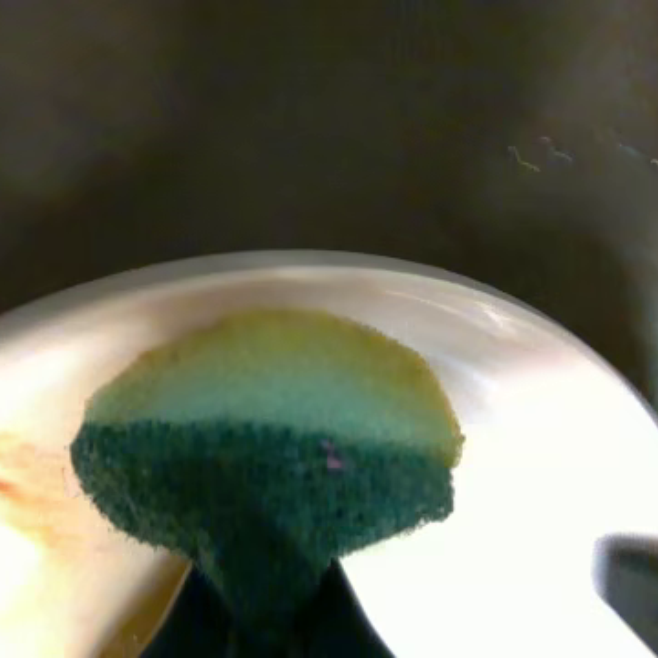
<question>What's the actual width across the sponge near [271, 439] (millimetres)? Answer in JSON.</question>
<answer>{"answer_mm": 46}</answer>
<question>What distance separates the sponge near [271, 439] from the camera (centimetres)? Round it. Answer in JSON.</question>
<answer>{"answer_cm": 7}</answer>
